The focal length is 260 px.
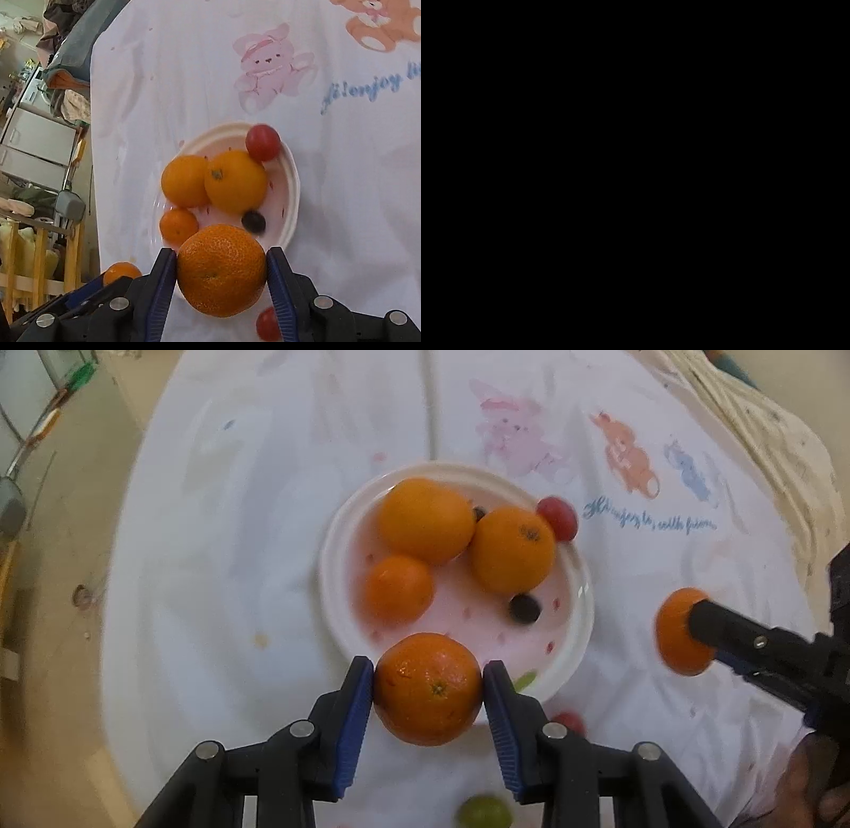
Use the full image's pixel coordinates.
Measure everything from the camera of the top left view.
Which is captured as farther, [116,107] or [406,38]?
[116,107]

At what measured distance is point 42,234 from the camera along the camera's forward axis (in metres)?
1.329

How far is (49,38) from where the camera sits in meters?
0.717

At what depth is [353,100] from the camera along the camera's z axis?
0.204 metres

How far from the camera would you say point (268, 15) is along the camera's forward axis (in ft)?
1.091

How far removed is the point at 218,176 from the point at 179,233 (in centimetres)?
8.4

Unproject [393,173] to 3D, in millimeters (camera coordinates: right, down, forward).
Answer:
(143, 0, 166)

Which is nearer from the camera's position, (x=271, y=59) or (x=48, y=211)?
(x=271, y=59)

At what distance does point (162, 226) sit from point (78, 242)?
1.317 metres

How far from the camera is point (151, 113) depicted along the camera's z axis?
0.427m

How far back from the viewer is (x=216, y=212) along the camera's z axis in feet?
0.941

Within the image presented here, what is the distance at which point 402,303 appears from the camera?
128mm

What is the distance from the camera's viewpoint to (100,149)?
469 millimetres

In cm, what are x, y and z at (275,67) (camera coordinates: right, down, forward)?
(7.8, -13.0, 29.4)

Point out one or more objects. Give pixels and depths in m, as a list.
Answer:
- red tomato (263, 142): 0.224 m
- pink-and-white plate (293, 179): 0.214 m
- dark grape (253, 221): 0.232 m

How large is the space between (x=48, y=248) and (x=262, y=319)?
2.120 metres

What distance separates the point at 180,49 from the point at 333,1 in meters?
0.282

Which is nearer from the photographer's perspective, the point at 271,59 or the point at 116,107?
the point at 271,59
